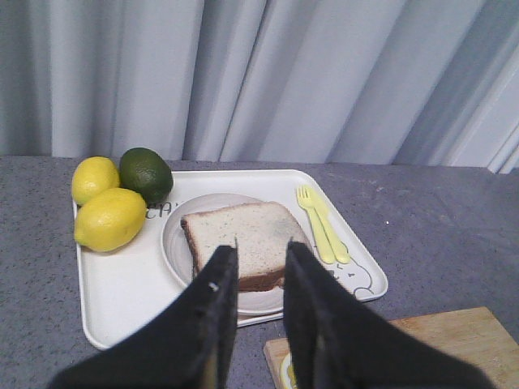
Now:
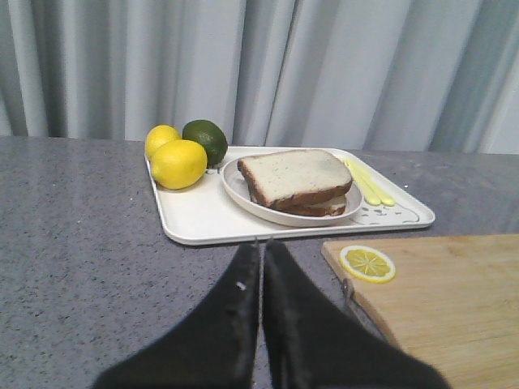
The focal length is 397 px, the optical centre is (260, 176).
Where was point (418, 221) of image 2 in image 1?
[370, 289]
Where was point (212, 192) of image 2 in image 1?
[149, 252]
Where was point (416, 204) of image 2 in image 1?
[371, 262]
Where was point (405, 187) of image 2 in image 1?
[363, 228]
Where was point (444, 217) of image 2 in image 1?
[397, 277]
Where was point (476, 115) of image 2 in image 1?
[448, 130]
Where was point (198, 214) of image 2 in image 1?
[129, 292]
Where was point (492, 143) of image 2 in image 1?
[459, 157]
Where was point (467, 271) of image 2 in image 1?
hidden
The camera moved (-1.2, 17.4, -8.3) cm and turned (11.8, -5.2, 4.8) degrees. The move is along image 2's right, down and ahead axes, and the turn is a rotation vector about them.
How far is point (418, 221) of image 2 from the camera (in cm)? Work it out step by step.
Match in image 1: (370, 289)
Lens distortion: small
Without the rotation = (370, 289) rotated by (-11.8, 5.2, -4.8) degrees = (435, 377)
Disparity in y = 377 - 221 = 156 px
Pixels from centre = 377 - 176 = 201 px
Depth = (focal length · move down - pixels from centre · move ahead) / disparity = (397 · 17.4 - 201 · (-8.3)) / 156 = (6907.8 - (-1668.3)) / 156 = 8576.1 / 156 = 55.0 cm
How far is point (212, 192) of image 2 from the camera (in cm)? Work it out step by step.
Match in image 1: (149, 252)
Lens distortion: small
Without the rotation = (149, 252) rotated by (-11.8, 5.2, -4.8) degrees = (192, 347)
Disparity in y = 347 - 192 = 155 px
Pixels from centre = 347 - 176 = 171 px
Depth = (focal length · move down - pixels from centre · move ahead) / disparity = (397 · 17.4 - 171 · (-8.3)) / 155 = (6907.8 - (-1419.3)) / 155 = 8327.1 / 155 = 53.7 cm
